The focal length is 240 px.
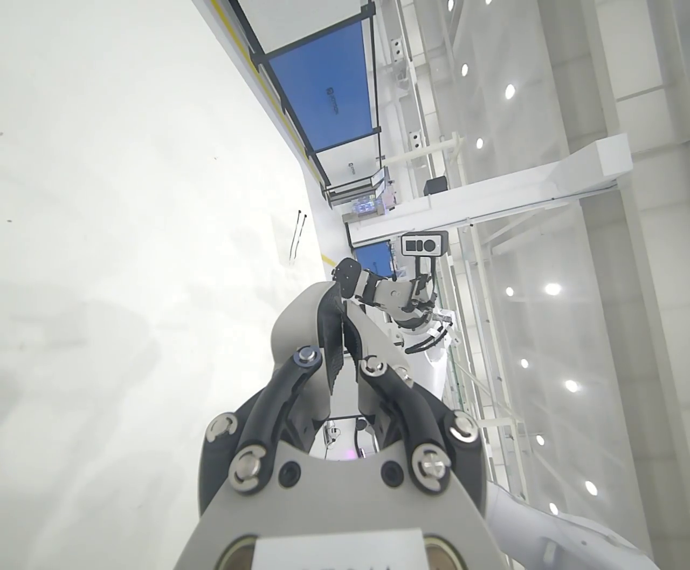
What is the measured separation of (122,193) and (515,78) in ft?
14.49

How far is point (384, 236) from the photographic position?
3.31 meters

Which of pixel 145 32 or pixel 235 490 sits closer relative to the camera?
pixel 235 490

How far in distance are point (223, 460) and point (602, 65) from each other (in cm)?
393.4

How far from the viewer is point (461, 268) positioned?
4.45 meters

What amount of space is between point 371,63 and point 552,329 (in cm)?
373.3

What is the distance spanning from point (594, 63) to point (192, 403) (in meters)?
4.12

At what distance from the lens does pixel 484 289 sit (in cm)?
413.2

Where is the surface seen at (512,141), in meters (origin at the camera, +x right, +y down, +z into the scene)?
(2.269, -1.932, 3.135)

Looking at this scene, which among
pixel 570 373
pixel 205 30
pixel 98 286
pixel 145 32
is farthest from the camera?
pixel 570 373

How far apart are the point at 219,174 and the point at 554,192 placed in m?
3.49

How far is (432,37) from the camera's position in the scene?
12.479ft

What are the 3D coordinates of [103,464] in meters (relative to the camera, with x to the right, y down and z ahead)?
(-0.133, 0.098, 0.136)

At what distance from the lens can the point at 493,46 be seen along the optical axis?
313.6cm

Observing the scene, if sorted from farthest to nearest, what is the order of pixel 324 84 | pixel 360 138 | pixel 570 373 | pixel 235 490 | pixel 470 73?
pixel 470 73 > pixel 570 373 > pixel 360 138 > pixel 324 84 > pixel 235 490

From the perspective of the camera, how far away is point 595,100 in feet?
7.94

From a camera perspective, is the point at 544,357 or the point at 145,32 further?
the point at 544,357

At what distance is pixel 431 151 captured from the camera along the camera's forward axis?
3.75 m

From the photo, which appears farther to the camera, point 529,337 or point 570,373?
point 529,337

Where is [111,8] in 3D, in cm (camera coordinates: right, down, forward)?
(-17.7, -21.9, 18.9)

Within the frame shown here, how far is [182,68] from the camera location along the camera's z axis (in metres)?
0.26

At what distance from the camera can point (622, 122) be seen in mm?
2193

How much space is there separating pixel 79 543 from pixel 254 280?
25.6 centimetres
